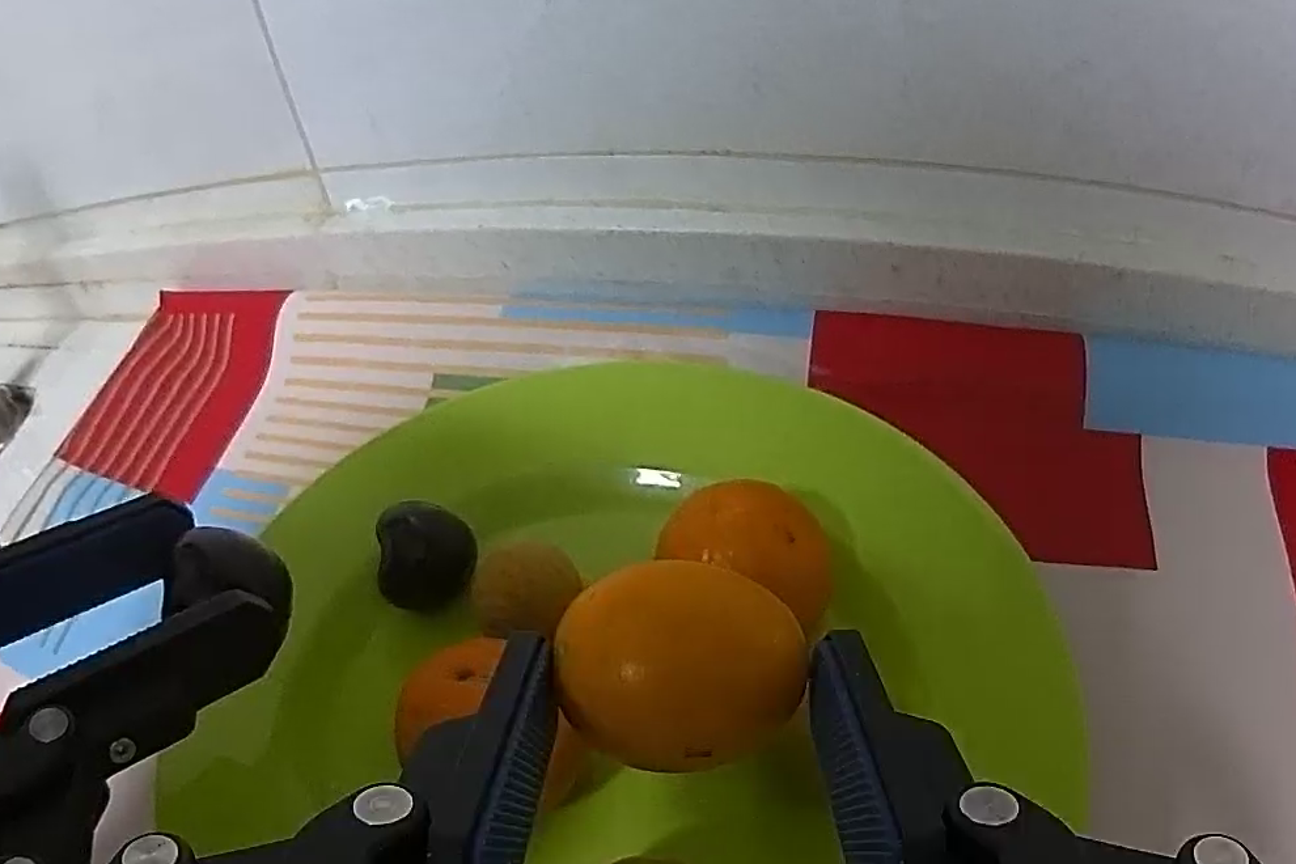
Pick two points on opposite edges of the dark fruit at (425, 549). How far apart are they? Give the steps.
Real span ≈ 2.8 cm
Opposite edges: (425, 503), (425, 612)
Span in pixels = 612 − 503 = 109 px
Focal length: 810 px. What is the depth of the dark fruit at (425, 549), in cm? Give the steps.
Distance = focal length × real span / span in pixels = 810 × 2.8 / 109 = 20.8 cm
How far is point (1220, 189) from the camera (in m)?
0.199
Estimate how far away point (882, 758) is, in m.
0.084
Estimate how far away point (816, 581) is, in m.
0.170
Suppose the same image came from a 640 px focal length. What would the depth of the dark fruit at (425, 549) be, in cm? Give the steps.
Distance = focal length × real span / span in pixels = 640 × 2.8 / 109 = 16.4 cm
